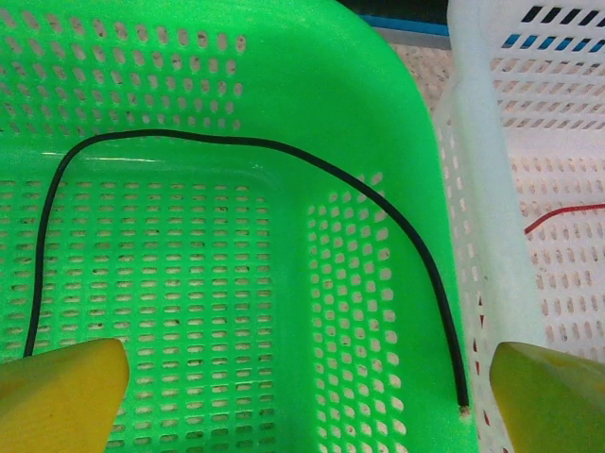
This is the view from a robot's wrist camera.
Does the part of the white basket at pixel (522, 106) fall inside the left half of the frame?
No.
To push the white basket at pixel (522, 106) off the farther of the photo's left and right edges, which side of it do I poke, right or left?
Right.
